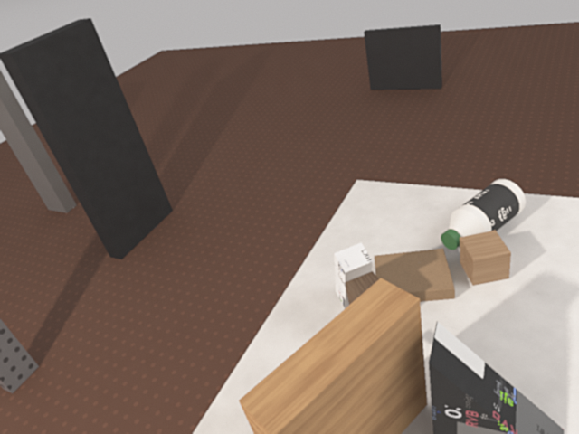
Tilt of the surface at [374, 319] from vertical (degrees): 90
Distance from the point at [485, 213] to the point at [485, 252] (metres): 0.083
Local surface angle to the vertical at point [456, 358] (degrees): 42
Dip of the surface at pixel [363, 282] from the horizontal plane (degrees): 0
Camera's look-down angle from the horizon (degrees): 35
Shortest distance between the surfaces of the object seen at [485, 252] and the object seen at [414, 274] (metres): 0.021
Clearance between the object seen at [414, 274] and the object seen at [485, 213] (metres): 0.007
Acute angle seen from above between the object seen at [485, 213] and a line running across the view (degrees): 37
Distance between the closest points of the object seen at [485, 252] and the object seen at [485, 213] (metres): 0.005
